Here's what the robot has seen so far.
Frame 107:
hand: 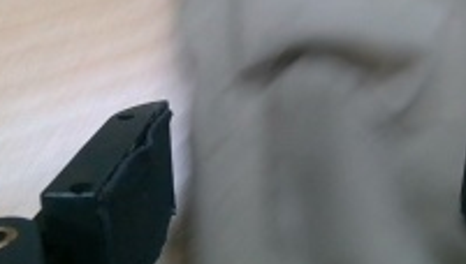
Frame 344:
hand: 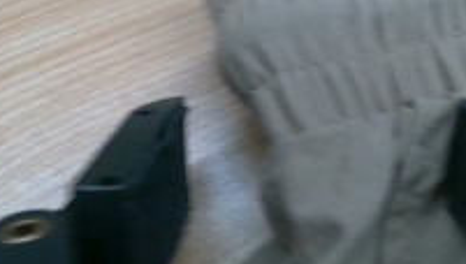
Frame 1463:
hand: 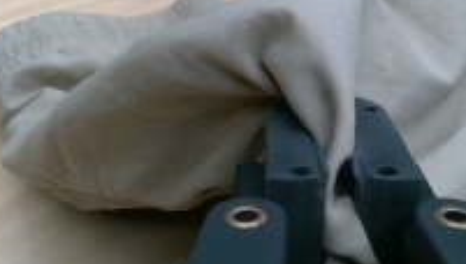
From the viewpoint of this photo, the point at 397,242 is 3.1 inches away.
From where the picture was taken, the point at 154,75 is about 4.8 inches away.
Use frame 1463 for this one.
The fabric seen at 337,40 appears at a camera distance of 3.7 inches.
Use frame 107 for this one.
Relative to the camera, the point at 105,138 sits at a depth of 3.4 inches.
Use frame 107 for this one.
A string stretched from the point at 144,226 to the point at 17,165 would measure 3.1 inches.
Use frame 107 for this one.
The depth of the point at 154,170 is 3.6 inches.
